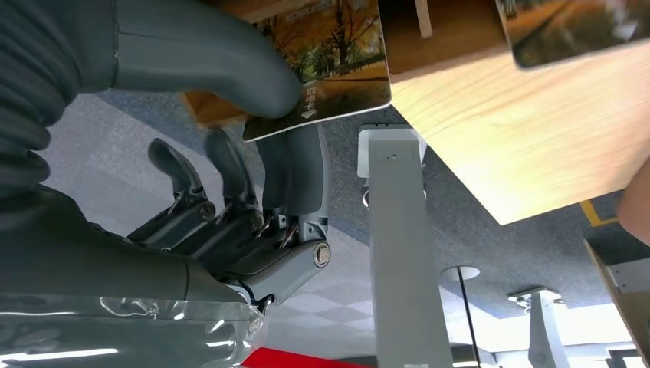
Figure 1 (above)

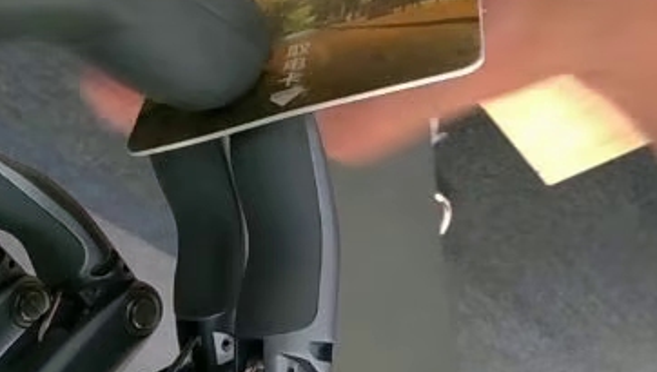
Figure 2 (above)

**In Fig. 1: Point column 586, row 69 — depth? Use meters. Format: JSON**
{"answer_m": 0.27}

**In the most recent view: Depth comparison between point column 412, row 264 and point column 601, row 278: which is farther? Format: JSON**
{"answer": "point column 601, row 278"}

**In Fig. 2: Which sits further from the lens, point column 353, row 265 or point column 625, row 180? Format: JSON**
{"answer": "point column 625, row 180"}

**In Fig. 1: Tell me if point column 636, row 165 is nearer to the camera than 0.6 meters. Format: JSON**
{"answer": true}

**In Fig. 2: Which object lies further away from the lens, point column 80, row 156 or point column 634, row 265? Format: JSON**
{"answer": "point column 634, row 265"}

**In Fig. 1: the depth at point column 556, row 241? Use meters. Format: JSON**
{"answer_m": 2.17}

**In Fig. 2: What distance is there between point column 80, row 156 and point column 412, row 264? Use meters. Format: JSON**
{"answer_m": 0.77}

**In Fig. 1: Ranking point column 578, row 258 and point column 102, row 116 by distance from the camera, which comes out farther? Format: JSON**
{"answer": "point column 578, row 258"}

